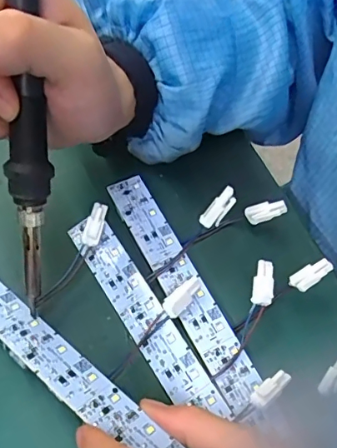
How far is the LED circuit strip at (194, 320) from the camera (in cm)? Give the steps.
Opposite edges: (122, 180), (248, 405)
Physical span ≈ 15.6 cm
Apparent span = √((248 - 122)² + (405 - 180)²) = 258 px
Focal length ≈ 480 px
Depth = focal length · physical span / apparent span = 480 · 15.6 / 258 = 29.0 cm
